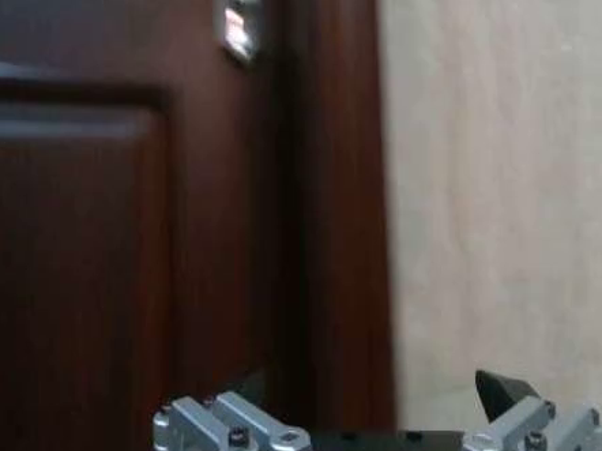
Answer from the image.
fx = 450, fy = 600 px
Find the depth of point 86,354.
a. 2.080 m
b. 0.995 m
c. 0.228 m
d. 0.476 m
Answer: d.
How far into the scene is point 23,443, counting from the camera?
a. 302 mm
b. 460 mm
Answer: b.
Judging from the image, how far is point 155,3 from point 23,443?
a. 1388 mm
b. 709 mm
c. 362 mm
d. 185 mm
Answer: c.
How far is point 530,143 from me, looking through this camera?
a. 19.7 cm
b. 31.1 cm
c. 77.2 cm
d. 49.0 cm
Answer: d.
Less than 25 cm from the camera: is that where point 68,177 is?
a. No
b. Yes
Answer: a.
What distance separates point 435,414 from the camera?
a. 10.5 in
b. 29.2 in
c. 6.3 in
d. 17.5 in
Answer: d.
